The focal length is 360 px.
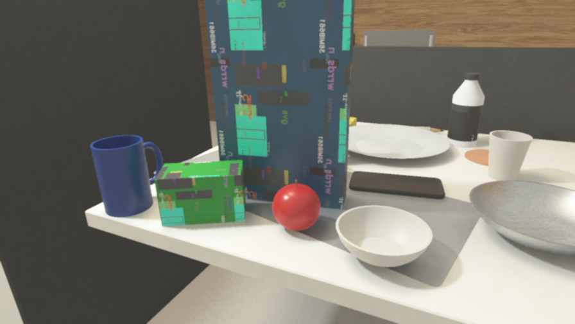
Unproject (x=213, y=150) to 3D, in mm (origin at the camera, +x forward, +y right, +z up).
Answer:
(830, -173, 26)

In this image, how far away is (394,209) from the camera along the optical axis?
18.82 inches

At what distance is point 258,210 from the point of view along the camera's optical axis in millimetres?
557

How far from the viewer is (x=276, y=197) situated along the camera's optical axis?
1.606 ft

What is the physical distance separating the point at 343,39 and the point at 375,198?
0.858 ft

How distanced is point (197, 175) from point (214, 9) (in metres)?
0.232

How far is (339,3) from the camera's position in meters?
0.452

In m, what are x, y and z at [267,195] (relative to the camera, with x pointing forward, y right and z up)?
(0.580, -0.033, -0.054)

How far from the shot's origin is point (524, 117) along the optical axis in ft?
3.019

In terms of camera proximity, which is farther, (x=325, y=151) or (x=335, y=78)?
(x=325, y=151)

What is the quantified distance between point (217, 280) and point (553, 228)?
1117mm

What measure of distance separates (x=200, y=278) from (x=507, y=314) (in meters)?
1.177

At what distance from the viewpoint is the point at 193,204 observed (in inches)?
20.04

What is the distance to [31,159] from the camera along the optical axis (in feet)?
2.501

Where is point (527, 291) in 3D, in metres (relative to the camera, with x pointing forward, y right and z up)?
(0.381, 0.256, -0.138)

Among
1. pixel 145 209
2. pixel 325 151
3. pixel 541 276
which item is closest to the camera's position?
pixel 541 276

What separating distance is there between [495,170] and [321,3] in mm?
438

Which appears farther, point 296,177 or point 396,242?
point 296,177

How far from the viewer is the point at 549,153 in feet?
2.524

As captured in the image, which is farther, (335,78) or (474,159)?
(474,159)

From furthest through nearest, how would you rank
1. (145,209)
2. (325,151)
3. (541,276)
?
1. (145,209)
2. (325,151)
3. (541,276)

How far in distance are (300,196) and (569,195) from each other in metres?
0.396

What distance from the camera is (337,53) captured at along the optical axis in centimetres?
47.4
